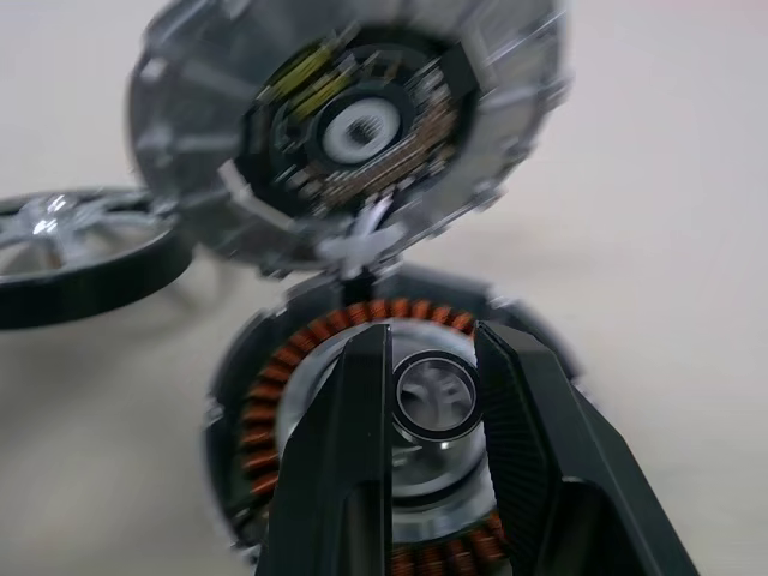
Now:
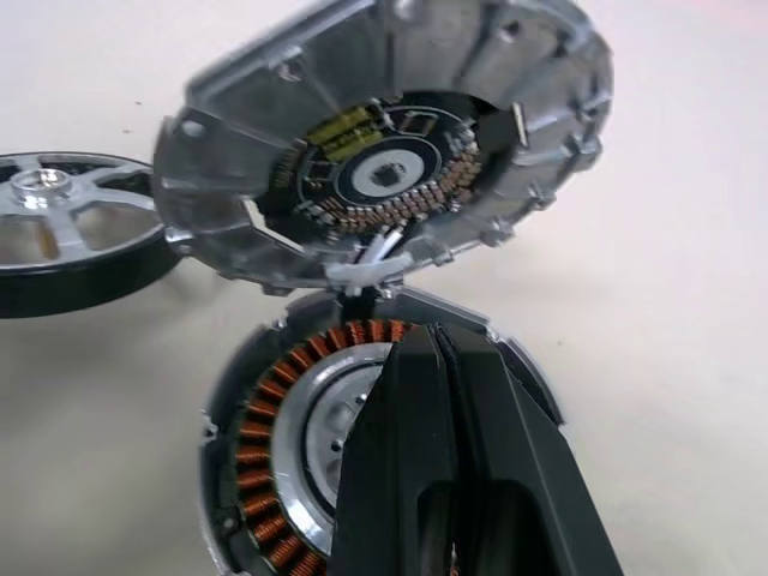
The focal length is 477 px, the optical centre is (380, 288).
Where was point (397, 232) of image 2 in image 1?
[385, 200]
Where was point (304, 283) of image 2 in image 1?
[300, 265]
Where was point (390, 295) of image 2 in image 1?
[390, 274]
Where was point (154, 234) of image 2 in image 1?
[157, 240]
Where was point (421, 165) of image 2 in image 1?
[396, 115]
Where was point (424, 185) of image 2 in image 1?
[402, 141]
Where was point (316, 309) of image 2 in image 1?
[316, 293]
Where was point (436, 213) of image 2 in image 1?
[421, 174]
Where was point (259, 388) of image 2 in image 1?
[262, 375]
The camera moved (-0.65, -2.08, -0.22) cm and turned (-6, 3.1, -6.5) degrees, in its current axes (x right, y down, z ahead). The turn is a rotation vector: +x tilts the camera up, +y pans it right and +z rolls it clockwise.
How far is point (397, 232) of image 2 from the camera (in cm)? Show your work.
In image 1: (385, 200)
Lens distortion: small
With the camera's turn undone = (385, 200) rotated by (6, -3.1, 6.5) degrees = (372, 147)
Parallax in y = 147 − 232 = -85 px
Pixels from centre = 147 − 288 = -141 px
Depth = (focal length × move down − pixels from centre × move ahead) ÷ parallax = (477 × (-2.08) − (-141) × (-0.22)) ÷ (-85) = (-992.16 − 31.02) ÷ (-85) = -1023.18 ÷ (-85) = 12.0 cm
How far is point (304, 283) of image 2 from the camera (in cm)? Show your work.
In image 1: (300, 265)
Lens distortion: small
With the camera's turn undone = (300, 265) rotated by (6, -3.1, 6.5) degrees = (278, 203)
Parallax in y = 203 − 283 = -80 px
Pixels from centre = 203 − 288 = -85 px
Depth = (focal length × move down − pixels from centre × move ahead) ÷ parallax = (477 × (-2.08) − (-85) × (-0.22)) ÷ (-80) = (-992.16 − 18.7) ÷ (-80) = -1010.86 ÷ (-80) = 12.6 cm
